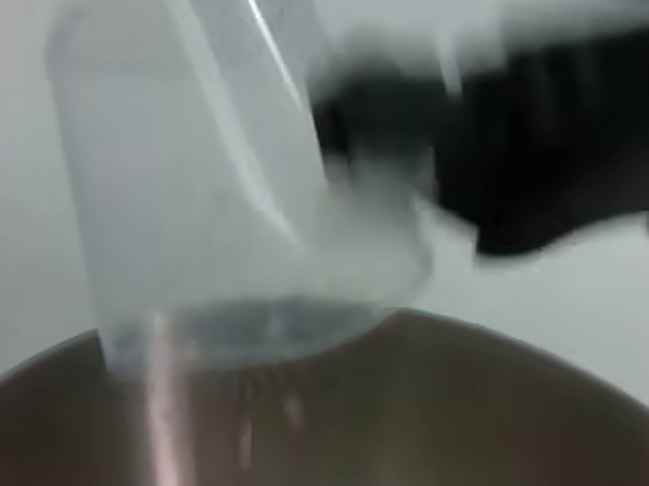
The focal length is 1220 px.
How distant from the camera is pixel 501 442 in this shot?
373 mm

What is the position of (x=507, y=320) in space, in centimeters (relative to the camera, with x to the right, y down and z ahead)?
(7.3, 3.1, 50.1)

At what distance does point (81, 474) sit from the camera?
357 millimetres

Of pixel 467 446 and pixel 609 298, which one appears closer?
pixel 467 446

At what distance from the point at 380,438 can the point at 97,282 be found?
16.1cm

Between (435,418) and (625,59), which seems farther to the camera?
(435,418)

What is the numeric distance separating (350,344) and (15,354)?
152 mm

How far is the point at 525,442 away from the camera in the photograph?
1.209 ft

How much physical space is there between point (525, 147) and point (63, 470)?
0.16m

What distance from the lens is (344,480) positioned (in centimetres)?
38.9

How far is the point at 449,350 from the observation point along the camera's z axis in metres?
0.38

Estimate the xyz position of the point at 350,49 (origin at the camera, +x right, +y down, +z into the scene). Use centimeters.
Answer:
(1.4, -10.9, 69.3)

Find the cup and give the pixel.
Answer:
(207, 163)

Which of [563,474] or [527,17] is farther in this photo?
[527,17]

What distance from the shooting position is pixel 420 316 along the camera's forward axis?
14.78 inches

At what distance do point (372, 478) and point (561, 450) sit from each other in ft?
0.20

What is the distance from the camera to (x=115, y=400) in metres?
0.36

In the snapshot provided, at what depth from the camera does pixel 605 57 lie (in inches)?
12.62
